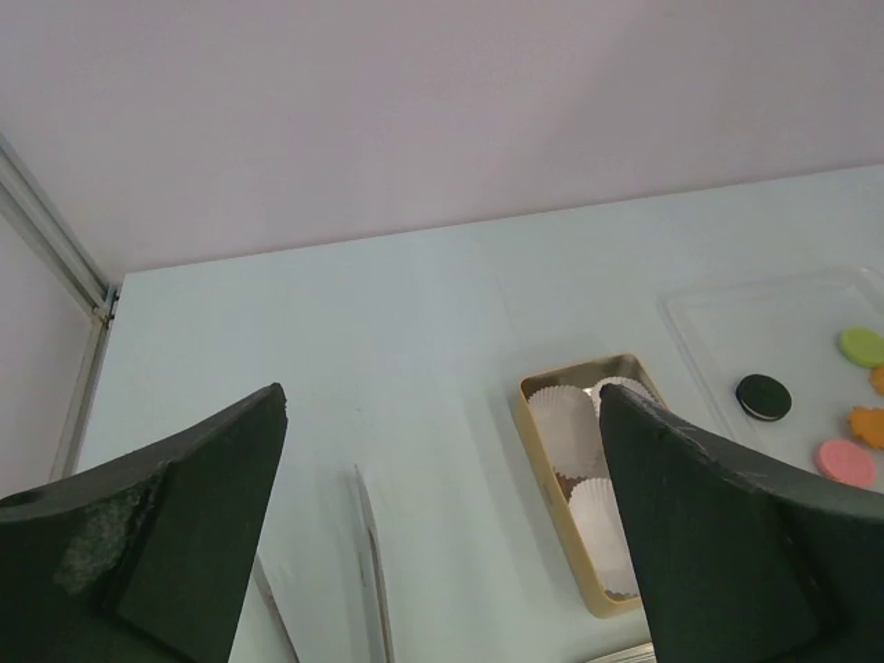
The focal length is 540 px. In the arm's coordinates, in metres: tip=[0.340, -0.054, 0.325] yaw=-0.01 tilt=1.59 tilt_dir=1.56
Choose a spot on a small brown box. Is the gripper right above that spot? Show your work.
Small brown box: at (602, 604)
Going straight down, the gripper lands at: (460, 644)
Offset right in the image ≈ 0.100 m
Offset up in the image ≈ 0.017 m
Image right, in the arm's axes = (cos(yaw), sin(yaw)) = (cos(-0.01), sin(-0.01)) = (1.000, -0.010)
Image up, in the arm's axes = (-sin(yaw), cos(yaw)) = (0.010, 1.000)
Move = offset right × image right + offset up × image up = 0.100 × (1.000, -0.010) + 0.017 × (0.010, 1.000) = (0.100, 0.016) m
Target = tip + move = (0.340, -0.054) + (0.100, 0.016) = (0.440, -0.038) m
Distance to move = √(0.100² + 0.016²) = 0.101 m
Lined up (within 0.02 m)? 0.101 ≥ 0.02, so no
